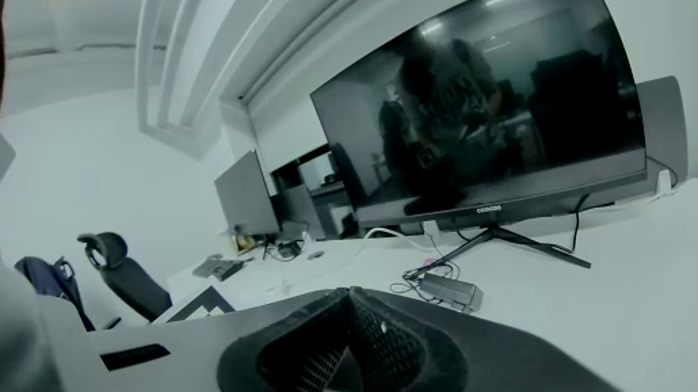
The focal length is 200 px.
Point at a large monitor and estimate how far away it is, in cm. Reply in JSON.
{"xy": [244, 194], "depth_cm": 91.7}
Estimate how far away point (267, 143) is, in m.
1.35
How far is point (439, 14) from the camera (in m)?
0.27
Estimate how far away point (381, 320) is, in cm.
7.6
